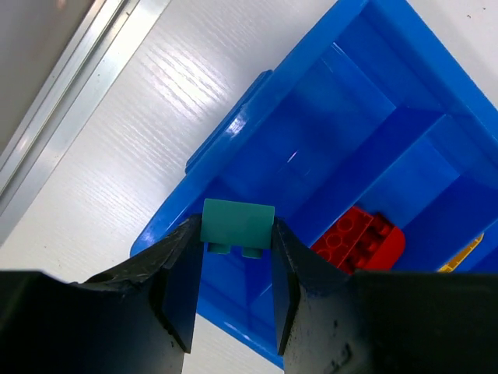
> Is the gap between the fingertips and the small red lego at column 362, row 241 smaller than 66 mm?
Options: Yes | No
No
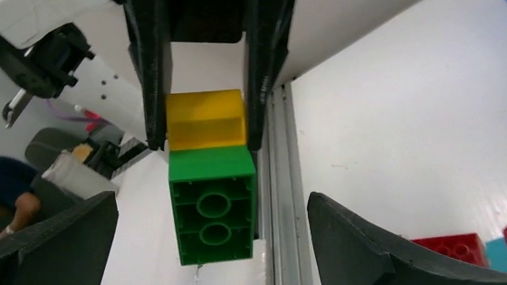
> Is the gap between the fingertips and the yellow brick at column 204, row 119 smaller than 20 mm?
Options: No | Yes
No
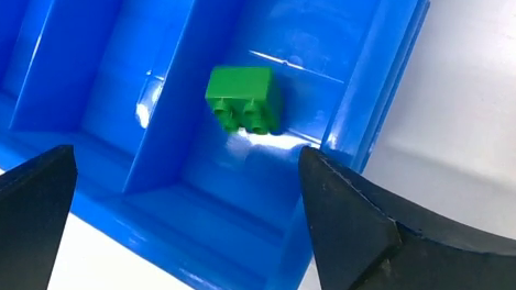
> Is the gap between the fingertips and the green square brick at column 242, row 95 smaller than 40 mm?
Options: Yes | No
No
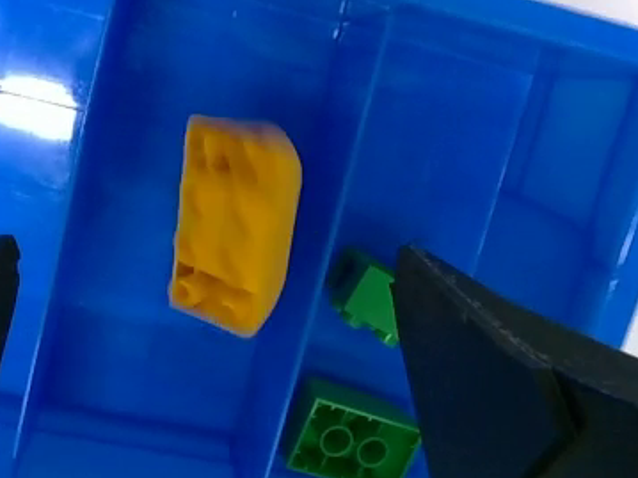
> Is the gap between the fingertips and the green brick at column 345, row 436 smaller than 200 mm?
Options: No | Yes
Yes
